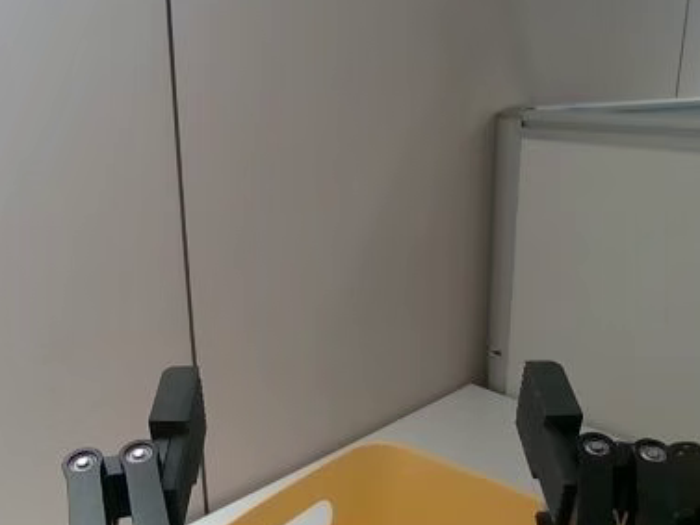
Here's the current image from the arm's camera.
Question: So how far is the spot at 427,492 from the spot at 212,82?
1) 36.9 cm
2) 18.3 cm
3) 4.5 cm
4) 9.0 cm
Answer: 1) 36.9 cm

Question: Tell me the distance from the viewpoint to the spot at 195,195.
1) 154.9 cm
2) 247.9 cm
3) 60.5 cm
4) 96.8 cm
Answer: 3) 60.5 cm

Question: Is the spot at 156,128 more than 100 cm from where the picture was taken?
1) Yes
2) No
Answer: 2) No

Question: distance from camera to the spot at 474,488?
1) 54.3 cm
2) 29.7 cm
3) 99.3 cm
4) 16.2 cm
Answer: 1) 54.3 cm

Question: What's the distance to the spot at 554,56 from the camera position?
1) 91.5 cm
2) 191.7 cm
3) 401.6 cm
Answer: 1) 91.5 cm

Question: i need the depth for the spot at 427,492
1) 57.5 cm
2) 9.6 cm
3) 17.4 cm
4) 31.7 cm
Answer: 1) 57.5 cm

